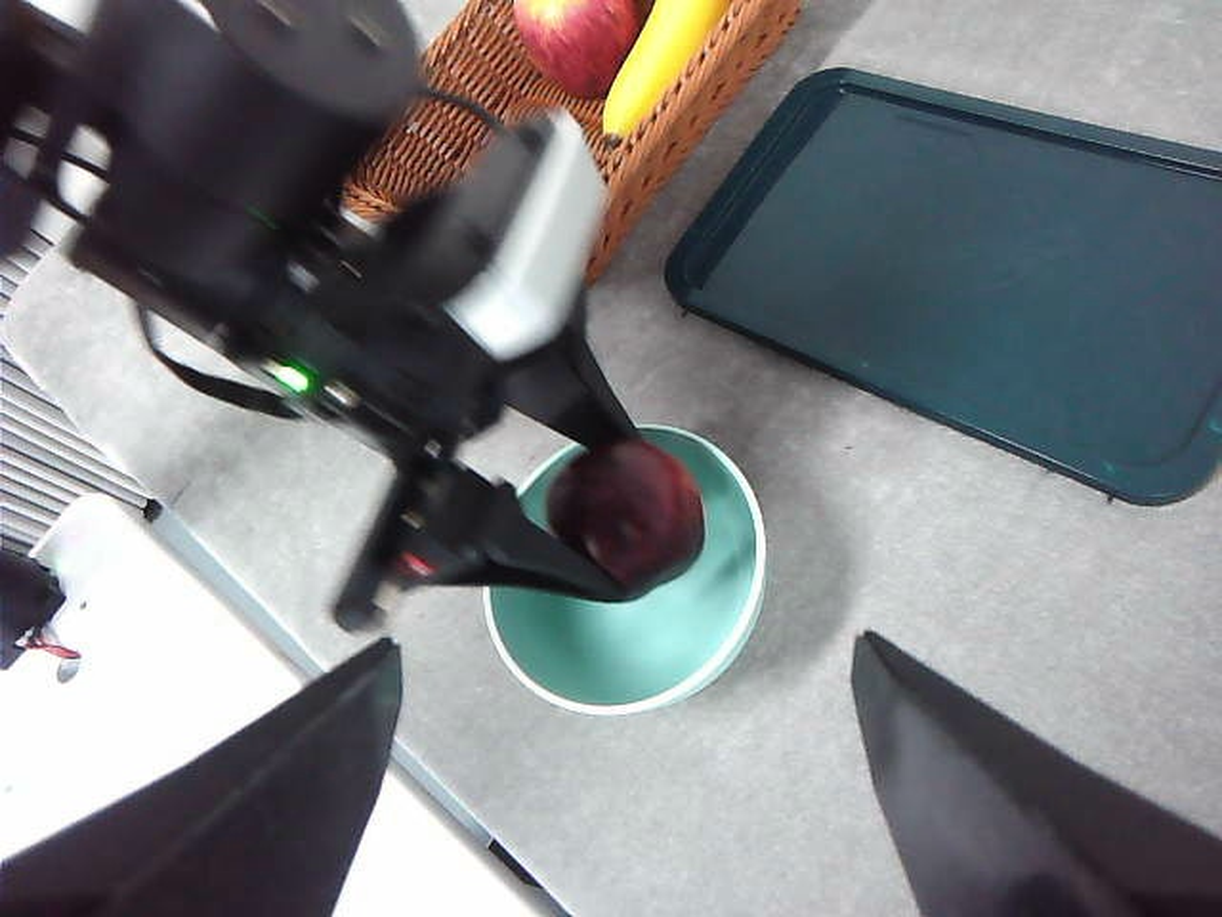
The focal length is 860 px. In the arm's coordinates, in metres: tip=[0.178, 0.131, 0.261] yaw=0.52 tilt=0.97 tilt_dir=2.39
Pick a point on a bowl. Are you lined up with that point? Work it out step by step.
Bowl: pixel (631, 640)
Where the gripper would land if lowered vertically: (882, 852)
Error right in the picture: about -0.096 m
Error up in the picture: about 0.087 m
Picture right, in the arm's axes = (cos(yaw), sin(yaw)) = (cos(0.52), sin(0.52)) = (0.868, 0.497)
Picture up, in the arm's axes = (-sin(yaw), cos(yaw)) = (-0.497, 0.868)
Move = error right * picture right + error up * picture up = -0.096 * (0.868, 0.497) + 0.087 * (-0.497, 0.868) = (-0.127, 0.028) m
New position = tip + move = (0.178, 0.131) + (-0.127, 0.028) = (0.051, 0.159) m
Distance to move = sqrt((-0.127)^2 + 0.028^2) = 0.130 m
Lined up (within 0.02 m)? 0.130 >= 0.02, so no
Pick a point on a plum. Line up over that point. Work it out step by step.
Plum: pixel (629, 512)
Where the gripper would land if lowered vertically: (882, 852)
Error right in the picture: about -0.050 m
Error up in the picture: about 0.088 m
Picture right, in the arm's axes = (cos(yaw), sin(yaw)) = (cos(0.52), sin(0.52)) = (0.868, 0.497)
Picture up, in the arm's axes = (-sin(yaw), cos(yaw)) = (-0.497, 0.868)
Move = error right * picture right + error up * picture up = -0.050 * (0.868, 0.497) + 0.088 * (-0.497, 0.868) = (-0.087, 0.052) m
New position = tip + move = (0.178, 0.131) + (-0.087, 0.052) = (0.091, 0.183) m
Distance to move = sqrt((-0.087)^2 + 0.052^2) = 0.101 m
Lined up already (within 0.02 m)? 0.101 >= 0.02, so no
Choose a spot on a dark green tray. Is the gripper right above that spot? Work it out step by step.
Dark green tray: pixel (955, 268)
Where the gripper would land if lowered vertically: (882, 852)
Error right in the picture: about 0.068 m
Error up in the picture: about 0.244 m
Picture right, in the arm's axes = (cos(yaw), sin(yaw)) = (cos(0.52), sin(0.52)) = (0.868, 0.497)
Picture up, in the arm's axes = (-sin(yaw), cos(yaw)) = (-0.497, 0.868)
Move = error right * picture right + error up * picture up = 0.068 * (0.868, 0.497) + 0.244 * (-0.497, 0.868) = (-0.062, 0.246) m
New position = tip + move = (0.178, 0.131) + (-0.062, 0.246) = (0.116, 0.377) m
Distance to move = sqrt((-0.062)^2 + 0.246^2) = 0.254 m
Lined up (within 0.02 m)? 0.254 >= 0.02, so no
